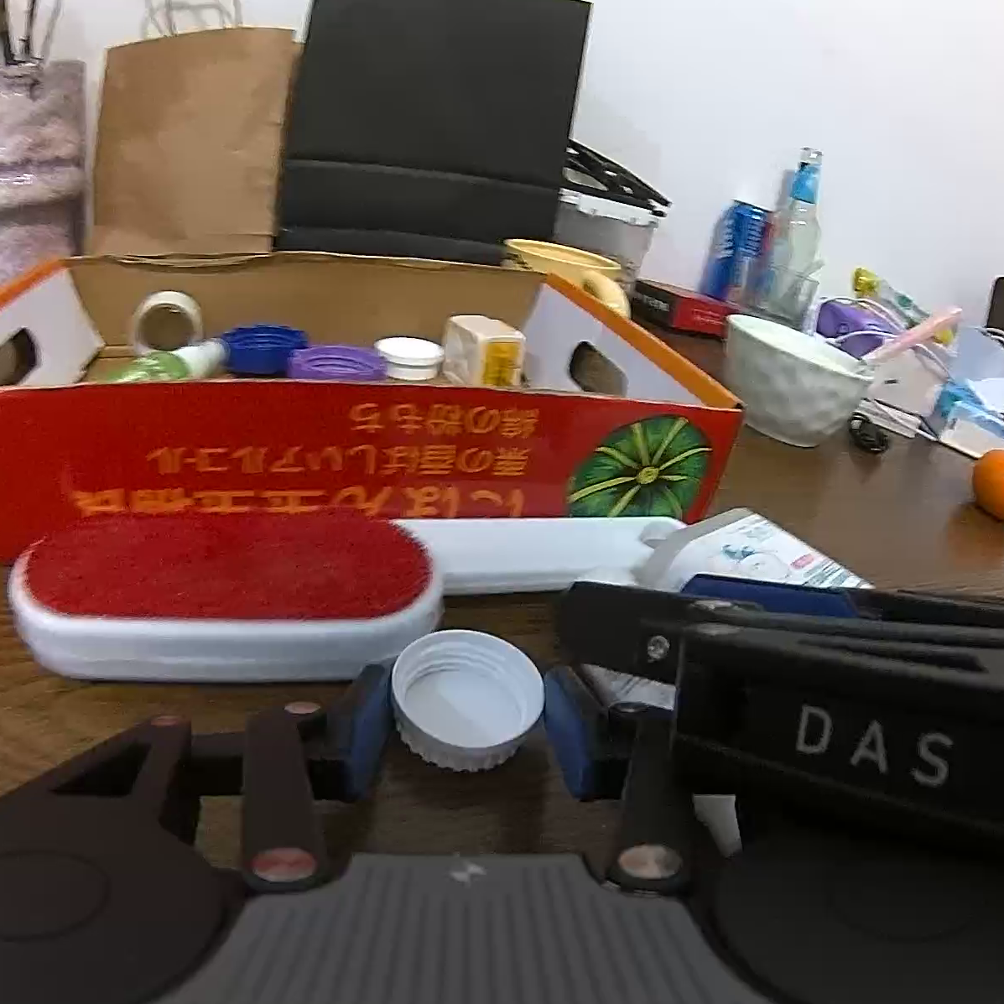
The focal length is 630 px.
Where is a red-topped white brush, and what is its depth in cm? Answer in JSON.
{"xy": [222, 598], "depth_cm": 15.8}
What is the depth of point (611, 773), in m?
0.099
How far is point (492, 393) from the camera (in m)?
0.191
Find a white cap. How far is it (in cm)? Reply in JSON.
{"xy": [470, 699], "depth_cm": 14.7}
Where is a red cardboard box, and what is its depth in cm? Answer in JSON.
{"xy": [273, 464], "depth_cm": 18.6}
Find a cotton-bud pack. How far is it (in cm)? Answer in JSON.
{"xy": [759, 556], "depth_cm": 18.8}
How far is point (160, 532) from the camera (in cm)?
17.4
